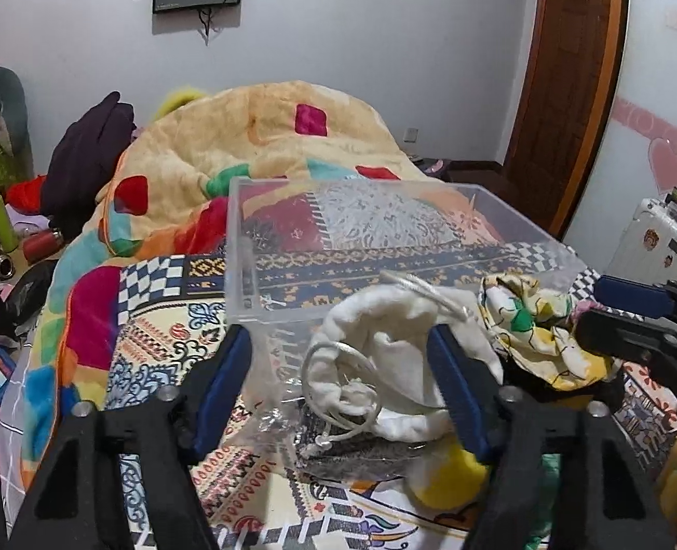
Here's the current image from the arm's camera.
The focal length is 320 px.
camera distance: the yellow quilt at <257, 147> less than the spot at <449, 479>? nope
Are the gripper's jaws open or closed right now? They are open.
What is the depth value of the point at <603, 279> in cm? 14.7 centimeters
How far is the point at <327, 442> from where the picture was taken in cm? 12.3 centimeters
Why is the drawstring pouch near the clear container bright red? The drawstring pouch is actually white, not red.
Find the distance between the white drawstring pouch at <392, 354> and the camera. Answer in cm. 11.9 centimeters
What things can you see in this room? I can see a colorful blanket, a patterned cloth, a clear plastic container, a white drawstring pouch, a yellow printed fabric item, dark clothing, a brown door and black and blue gripper jaws.
